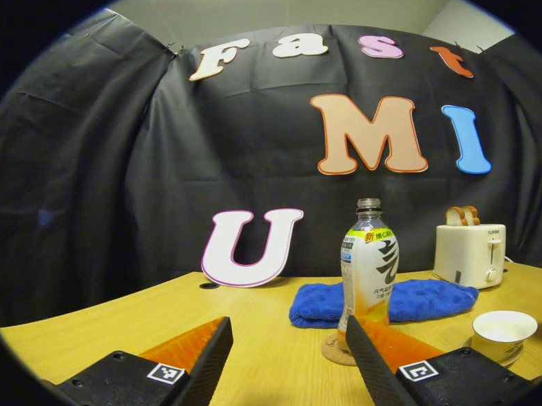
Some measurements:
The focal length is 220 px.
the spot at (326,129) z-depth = 607 mm
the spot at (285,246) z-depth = 609 mm
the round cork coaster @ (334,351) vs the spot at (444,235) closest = the round cork coaster @ (334,351)
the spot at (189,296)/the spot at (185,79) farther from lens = the spot at (185,79)
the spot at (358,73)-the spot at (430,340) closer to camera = the spot at (430,340)
